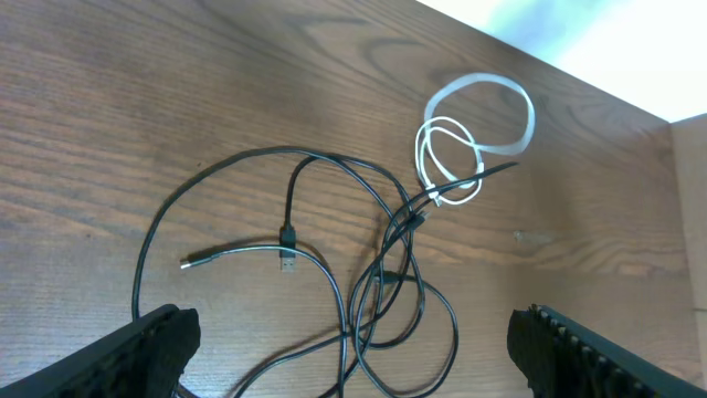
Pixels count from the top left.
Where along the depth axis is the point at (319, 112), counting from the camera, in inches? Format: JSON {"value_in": 15.6}
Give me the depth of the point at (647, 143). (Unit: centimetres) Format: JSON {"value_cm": 75.4}
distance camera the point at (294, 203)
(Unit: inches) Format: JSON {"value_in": 14.4}
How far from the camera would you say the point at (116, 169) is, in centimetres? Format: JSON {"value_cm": 29.7}
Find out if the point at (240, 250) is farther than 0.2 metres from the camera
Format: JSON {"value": true}
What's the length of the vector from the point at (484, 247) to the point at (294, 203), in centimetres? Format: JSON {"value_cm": 26.9}
